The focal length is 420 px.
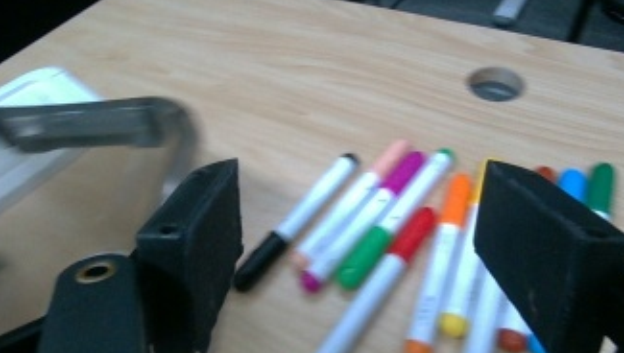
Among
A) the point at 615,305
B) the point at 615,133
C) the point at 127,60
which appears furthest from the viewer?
the point at 127,60

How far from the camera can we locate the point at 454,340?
0.793 feet

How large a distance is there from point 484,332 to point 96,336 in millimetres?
223

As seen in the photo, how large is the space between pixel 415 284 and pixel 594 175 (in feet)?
0.476

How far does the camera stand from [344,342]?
0.784ft

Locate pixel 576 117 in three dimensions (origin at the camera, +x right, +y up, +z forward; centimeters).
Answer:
(21.5, 4.8, 33.3)

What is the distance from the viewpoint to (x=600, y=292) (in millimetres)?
69

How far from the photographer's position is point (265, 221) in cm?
31.4

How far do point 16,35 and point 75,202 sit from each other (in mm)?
460

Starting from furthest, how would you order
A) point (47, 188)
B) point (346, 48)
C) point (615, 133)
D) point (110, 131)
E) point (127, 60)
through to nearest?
point (127, 60), point (346, 48), point (47, 188), point (615, 133), point (110, 131)

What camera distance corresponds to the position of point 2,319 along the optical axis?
0.296m

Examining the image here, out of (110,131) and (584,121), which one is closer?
(110,131)

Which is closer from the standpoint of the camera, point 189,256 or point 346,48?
point 189,256

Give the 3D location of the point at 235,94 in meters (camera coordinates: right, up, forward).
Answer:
(-0.076, 0.081, 0.414)

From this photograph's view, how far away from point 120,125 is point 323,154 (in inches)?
6.58

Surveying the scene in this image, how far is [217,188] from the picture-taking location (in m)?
0.086

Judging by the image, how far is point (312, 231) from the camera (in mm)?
301

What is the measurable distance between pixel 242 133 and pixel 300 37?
153 mm

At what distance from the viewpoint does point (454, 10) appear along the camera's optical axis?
149.6 centimetres

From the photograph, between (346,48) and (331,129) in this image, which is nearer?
(331,129)

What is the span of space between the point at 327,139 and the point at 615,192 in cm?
21.5

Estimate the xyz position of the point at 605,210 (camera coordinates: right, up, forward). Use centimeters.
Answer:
(18.8, -2.1, 26.3)

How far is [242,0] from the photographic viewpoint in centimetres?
53.5
